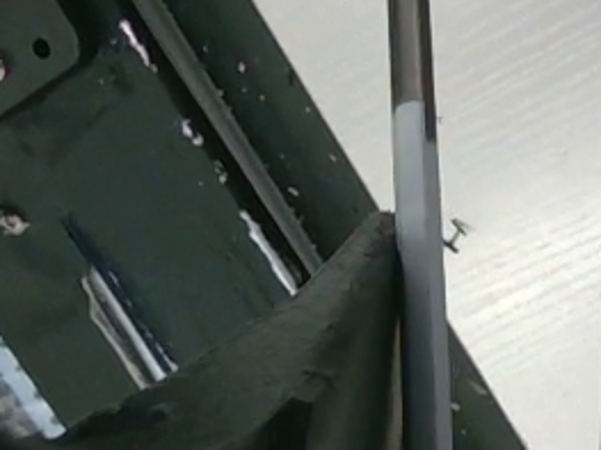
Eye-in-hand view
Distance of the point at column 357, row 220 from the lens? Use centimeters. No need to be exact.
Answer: 31 cm.
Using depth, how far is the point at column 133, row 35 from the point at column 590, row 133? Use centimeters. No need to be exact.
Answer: 14 cm.
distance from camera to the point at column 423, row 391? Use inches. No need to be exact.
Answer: 5 in.
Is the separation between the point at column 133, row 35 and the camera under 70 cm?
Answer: Yes.
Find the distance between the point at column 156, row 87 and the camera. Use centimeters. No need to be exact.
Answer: 32 cm.
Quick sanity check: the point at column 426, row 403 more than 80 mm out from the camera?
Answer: Yes.
